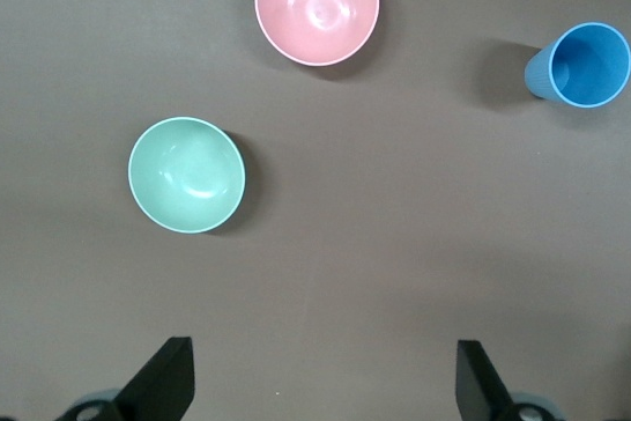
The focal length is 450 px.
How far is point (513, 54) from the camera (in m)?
0.537
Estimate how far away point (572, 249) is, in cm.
57.2
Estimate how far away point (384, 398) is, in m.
0.604
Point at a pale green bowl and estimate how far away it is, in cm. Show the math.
Location: (185, 174)
Opposite edges: (128, 175), (245, 175)
Apparent size = 245 - 128 = 117 px
True size ≈ 13.3 cm
Depth = focal length × true size / apparent size = 450 × 13.3 / 117 = 51.2 cm
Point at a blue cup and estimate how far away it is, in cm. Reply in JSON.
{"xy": [581, 65], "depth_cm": 51.4}
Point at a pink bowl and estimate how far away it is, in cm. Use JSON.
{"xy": [318, 1], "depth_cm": 52.0}
